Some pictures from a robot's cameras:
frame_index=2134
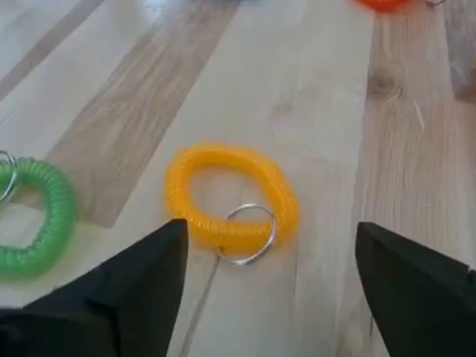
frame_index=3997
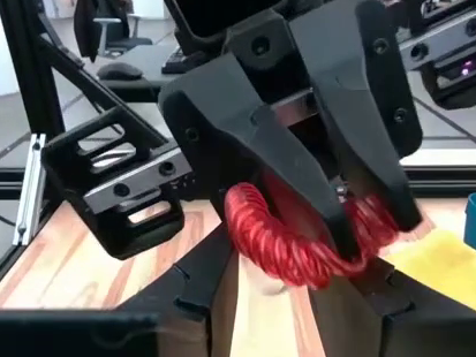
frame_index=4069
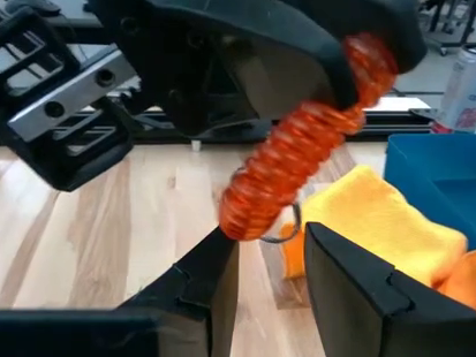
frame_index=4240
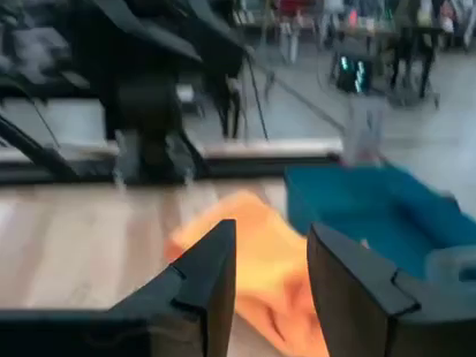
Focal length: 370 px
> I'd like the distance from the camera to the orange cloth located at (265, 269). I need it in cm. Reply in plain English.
About 35.1 cm from the camera.
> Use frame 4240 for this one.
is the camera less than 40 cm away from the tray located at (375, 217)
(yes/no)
no
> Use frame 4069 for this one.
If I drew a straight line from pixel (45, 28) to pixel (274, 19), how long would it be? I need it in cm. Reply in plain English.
My estimate is 8.7 cm.
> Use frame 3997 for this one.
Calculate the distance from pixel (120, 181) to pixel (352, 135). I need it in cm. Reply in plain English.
approx 9.5 cm
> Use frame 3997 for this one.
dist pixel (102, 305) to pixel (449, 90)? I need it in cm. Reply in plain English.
About 36.7 cm apart.
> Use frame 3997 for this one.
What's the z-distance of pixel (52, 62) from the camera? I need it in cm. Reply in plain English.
That's 47.3 cm.
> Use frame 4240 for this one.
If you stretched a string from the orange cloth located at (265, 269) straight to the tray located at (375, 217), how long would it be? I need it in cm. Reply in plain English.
I get 27.5 cm.
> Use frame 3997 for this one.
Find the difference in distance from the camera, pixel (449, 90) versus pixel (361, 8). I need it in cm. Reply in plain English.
3.6 cm farther.
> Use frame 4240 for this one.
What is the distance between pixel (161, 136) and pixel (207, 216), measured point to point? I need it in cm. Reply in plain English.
It's about 23.8 cm.
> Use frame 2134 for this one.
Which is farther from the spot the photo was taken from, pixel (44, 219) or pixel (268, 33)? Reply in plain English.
Pixel (268, 33) sits farther back.
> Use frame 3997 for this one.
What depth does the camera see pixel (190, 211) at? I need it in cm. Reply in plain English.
Around 54.1 cm.
